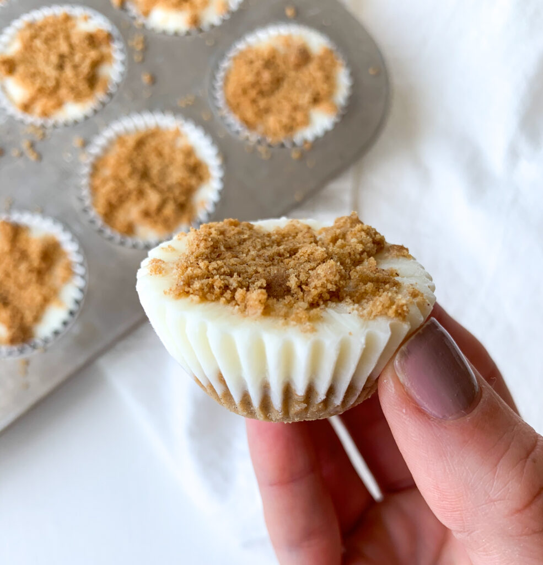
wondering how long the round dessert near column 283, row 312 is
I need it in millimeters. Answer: Roughly 45 millimeters.
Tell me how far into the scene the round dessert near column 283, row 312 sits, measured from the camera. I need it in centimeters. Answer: Roughly 11.8 centimeters.
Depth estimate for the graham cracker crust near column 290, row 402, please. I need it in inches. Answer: Roughly 5.1 inches.
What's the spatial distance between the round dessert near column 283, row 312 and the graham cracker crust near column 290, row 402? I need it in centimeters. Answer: Roughly 1.9 centimeters.
